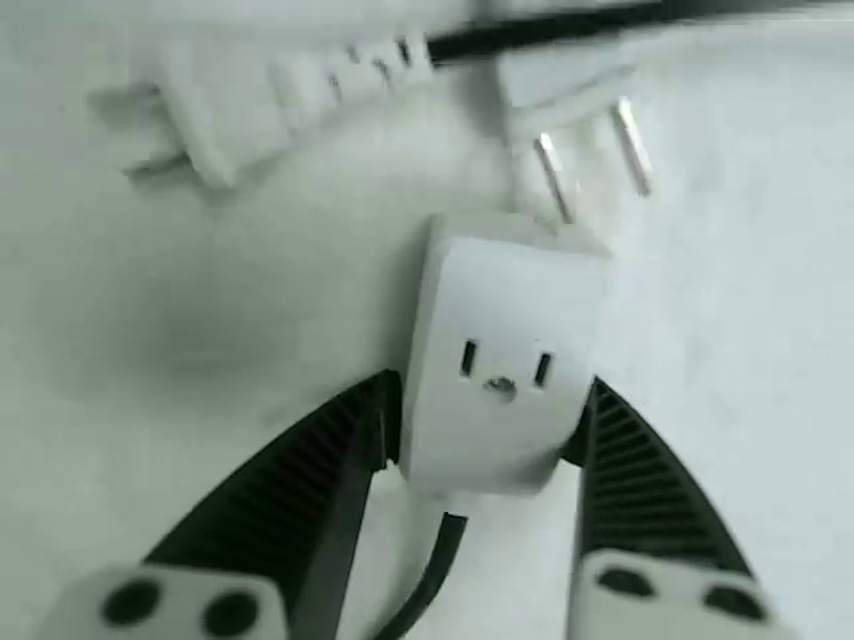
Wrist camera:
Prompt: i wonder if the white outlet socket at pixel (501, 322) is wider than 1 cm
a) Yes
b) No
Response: a

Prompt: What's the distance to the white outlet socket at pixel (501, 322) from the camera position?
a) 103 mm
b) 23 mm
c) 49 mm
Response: a

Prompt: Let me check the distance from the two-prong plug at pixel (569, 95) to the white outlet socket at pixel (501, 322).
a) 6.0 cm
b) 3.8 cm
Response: b

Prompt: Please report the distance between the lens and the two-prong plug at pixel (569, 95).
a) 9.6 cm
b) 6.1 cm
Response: a

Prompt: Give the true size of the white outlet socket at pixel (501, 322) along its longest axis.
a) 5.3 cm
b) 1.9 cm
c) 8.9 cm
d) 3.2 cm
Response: a

